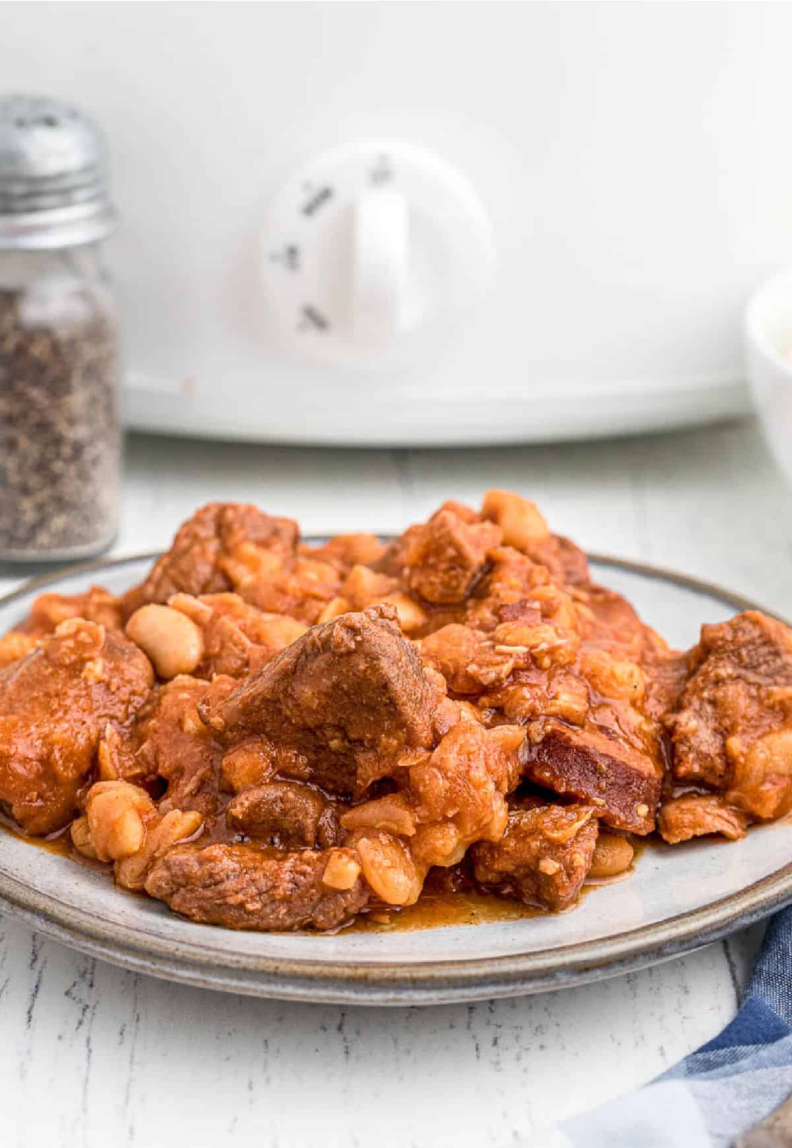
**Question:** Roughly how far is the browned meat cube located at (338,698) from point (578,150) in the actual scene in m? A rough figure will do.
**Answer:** The straight-line distance between the browned meat cube located at (338,698) and point (578,150) is 0.22m.

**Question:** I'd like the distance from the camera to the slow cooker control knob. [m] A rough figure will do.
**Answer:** Measured from the camera, the slow cooker control knob is 0.58m away.

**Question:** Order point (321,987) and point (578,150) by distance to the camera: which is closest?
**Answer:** When point (321,987) and point (578,150) are compared by distance to the camera, the closer is point (321,987).

